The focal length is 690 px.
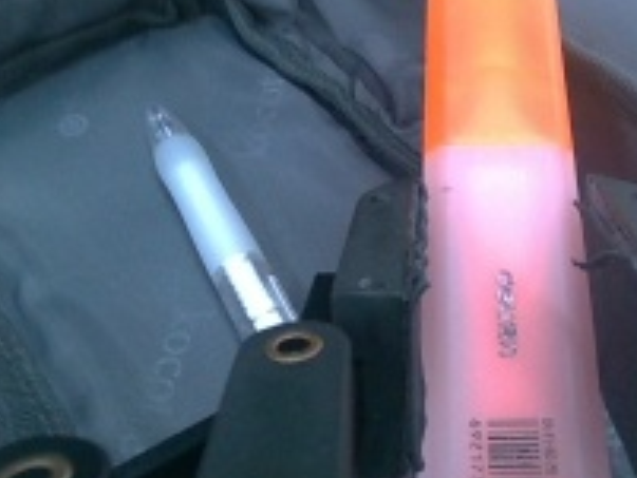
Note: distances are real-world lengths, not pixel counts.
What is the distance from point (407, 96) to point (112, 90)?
0.08m

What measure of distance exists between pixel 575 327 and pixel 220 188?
0.333 ft

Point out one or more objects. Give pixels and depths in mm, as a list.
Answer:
- brighter orange cap (495, 58): 92 mm

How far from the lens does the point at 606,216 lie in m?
0.08

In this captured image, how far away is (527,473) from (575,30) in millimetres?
96

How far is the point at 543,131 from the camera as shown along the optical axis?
0.09 meters

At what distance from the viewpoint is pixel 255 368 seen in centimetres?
6.8

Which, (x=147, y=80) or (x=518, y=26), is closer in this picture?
(x=518, y=26)

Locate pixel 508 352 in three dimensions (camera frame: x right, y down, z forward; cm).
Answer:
(2.1, 1.3, 7.5)

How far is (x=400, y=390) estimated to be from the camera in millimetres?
74

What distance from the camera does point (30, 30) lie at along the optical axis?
18.1cm

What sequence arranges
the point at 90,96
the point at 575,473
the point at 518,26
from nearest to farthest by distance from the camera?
1. the point at 575,473
2. the point at 518,26
3. the point at 90,96

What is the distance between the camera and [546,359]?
0.07 metres

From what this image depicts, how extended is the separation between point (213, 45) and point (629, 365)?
150mm

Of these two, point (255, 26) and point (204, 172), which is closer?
point (204, 172)

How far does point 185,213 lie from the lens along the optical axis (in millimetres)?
161

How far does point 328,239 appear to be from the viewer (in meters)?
0.16

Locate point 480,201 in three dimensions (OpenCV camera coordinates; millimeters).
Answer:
(20, -5, 83)
